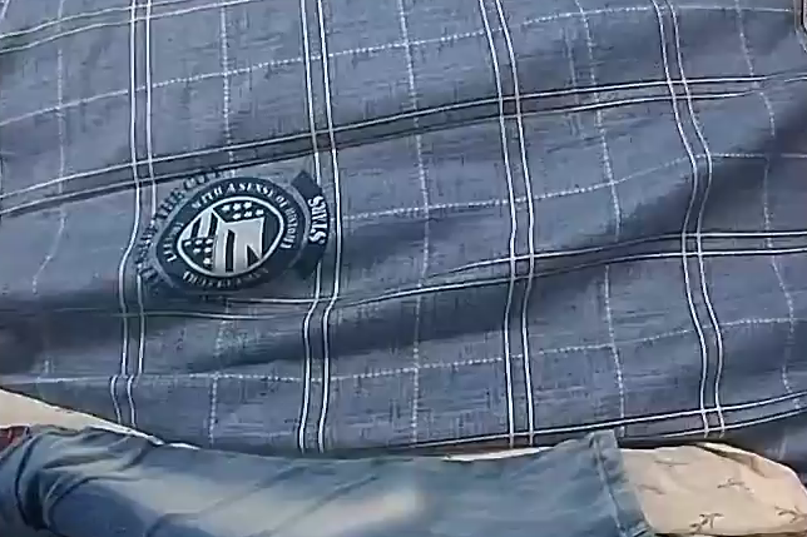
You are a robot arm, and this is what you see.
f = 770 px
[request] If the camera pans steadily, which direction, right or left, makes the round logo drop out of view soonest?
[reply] right
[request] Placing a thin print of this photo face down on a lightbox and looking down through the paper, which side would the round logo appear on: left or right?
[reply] right
